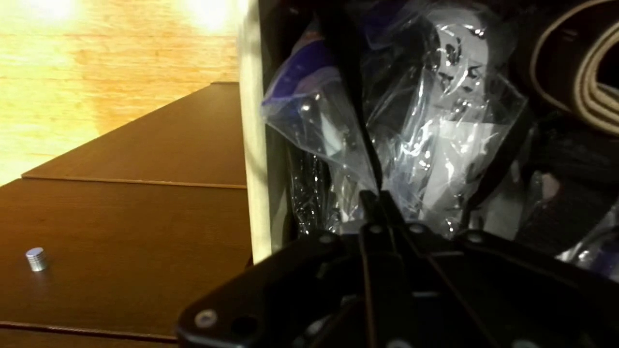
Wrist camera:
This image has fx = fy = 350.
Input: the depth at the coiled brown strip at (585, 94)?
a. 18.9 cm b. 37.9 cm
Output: a. 18.9 cm
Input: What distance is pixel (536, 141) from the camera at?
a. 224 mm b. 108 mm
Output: a. 224 mm
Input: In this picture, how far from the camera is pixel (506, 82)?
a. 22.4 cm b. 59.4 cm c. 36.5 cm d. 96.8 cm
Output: a. 22.4 cm
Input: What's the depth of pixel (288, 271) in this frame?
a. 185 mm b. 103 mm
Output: b. 103 mm
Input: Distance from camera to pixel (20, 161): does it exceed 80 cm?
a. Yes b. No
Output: a. Yes
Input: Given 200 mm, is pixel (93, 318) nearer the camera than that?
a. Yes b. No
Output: b. No
